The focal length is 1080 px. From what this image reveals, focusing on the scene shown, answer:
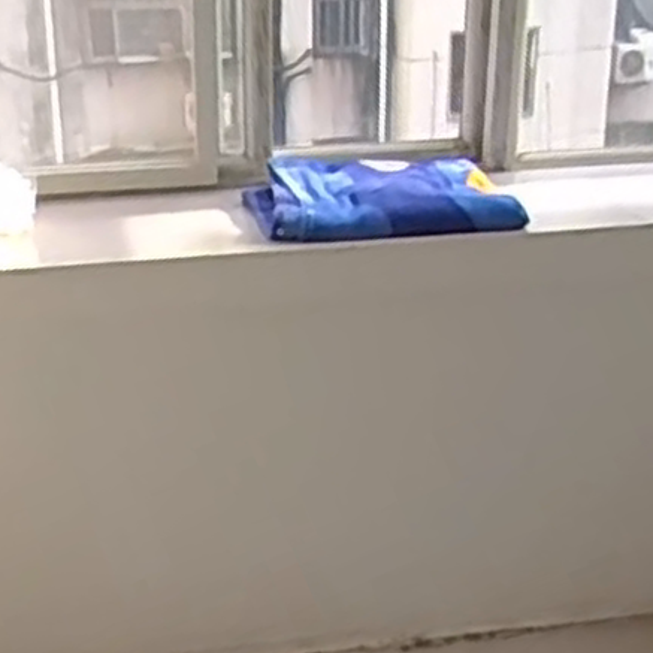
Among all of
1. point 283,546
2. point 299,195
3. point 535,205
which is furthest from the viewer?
point 535,205

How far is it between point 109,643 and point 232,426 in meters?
0.510

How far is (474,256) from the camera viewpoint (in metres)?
2.205

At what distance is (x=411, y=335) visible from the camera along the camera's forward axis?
2.292m

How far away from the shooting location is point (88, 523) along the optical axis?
7.179 ft

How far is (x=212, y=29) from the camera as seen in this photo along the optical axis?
7.627 feet

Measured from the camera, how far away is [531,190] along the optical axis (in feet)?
8.816

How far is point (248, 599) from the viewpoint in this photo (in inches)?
90.37

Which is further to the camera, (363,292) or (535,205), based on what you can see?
(535,205)

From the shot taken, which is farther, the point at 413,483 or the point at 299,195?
the point at 413,483

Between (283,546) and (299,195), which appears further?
(283,546)

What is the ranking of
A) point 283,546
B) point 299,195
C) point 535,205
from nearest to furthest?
point 299,195, point 283,546, point 535,205

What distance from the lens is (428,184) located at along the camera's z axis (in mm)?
2201

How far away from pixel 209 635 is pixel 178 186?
954 mm

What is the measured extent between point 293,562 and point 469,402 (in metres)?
0.511

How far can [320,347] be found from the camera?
227.8cm

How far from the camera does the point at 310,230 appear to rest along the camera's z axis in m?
2.009

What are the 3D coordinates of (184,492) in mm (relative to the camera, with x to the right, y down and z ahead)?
(-299, 350, 2257)

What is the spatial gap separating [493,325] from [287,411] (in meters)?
0.468

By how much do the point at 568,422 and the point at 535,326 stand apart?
0.746ft

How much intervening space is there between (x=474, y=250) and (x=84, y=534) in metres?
0.983

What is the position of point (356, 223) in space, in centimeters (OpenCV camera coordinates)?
(5.4, -19.1, 199.8)

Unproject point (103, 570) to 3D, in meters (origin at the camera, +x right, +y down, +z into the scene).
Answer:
(-0.458, 0.502, 2.193)
